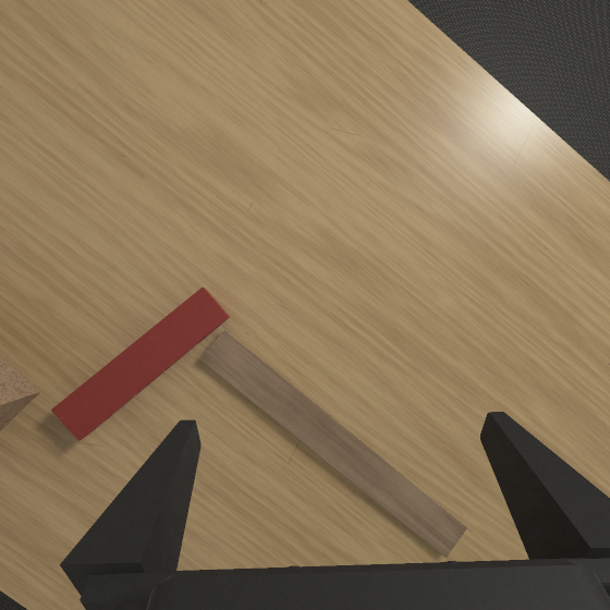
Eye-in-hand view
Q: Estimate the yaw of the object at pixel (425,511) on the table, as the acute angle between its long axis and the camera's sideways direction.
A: approximately 40°
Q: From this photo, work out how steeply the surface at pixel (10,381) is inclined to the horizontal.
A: approximately 90°
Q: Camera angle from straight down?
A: approximately 7°
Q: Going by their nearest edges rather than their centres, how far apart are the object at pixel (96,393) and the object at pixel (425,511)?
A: approximately 0.5 cm
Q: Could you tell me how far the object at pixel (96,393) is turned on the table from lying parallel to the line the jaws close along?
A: approximately 39°
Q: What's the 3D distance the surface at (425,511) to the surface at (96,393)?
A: approximately 26.5 cm
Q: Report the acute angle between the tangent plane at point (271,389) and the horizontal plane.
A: approximately 0°
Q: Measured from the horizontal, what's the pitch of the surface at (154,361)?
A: approximately 0°
